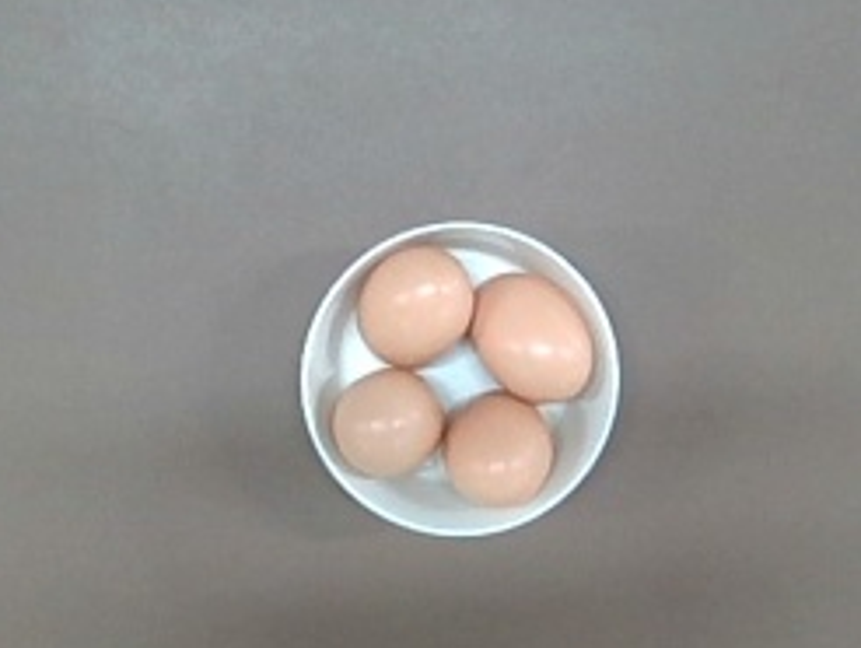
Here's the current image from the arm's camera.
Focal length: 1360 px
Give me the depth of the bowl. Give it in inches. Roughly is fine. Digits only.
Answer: 21
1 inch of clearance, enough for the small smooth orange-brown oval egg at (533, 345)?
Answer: nope
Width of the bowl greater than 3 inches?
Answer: yep
